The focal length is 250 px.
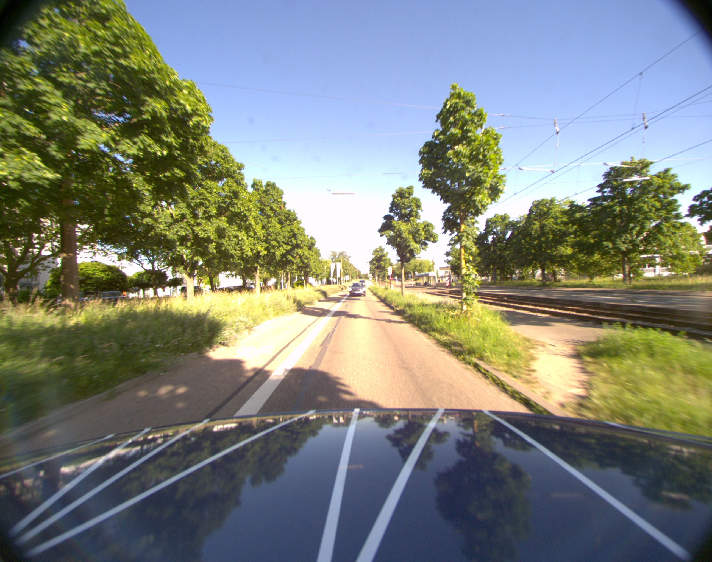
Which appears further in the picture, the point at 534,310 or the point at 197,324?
the point at 534,310

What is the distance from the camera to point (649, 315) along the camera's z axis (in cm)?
1006

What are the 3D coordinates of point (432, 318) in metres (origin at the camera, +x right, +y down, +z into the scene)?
(2.35, 1.09, 7.81)

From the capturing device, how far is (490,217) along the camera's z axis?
49.1 metres

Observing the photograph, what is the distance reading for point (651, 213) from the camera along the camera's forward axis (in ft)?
77.7

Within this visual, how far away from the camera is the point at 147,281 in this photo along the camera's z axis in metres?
37.1

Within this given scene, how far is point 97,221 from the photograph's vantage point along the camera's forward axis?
29.8 ft

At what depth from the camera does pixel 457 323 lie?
6.80m

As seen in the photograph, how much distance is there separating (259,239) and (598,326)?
84.5ft

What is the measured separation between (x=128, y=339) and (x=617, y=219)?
3783 cm

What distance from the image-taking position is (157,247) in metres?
13.7

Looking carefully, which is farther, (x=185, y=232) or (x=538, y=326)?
(x=185, y=232)

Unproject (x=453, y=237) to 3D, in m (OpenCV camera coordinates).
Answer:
(2.97, -1.44, 7.77)

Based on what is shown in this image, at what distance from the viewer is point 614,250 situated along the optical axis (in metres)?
28.9

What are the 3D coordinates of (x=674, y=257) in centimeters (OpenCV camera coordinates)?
(3069, -258, 2421)

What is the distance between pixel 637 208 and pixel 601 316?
21796 mm

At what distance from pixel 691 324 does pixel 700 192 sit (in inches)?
732

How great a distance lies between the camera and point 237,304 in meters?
9.44

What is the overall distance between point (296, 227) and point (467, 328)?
24631mm

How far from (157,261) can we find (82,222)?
929 inches

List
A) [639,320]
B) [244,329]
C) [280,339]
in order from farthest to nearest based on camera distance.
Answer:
[639,320] → [280,339] → [244,329]

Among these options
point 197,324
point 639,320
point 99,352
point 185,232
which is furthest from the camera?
point 185,232

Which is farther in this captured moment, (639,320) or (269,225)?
(269,225)
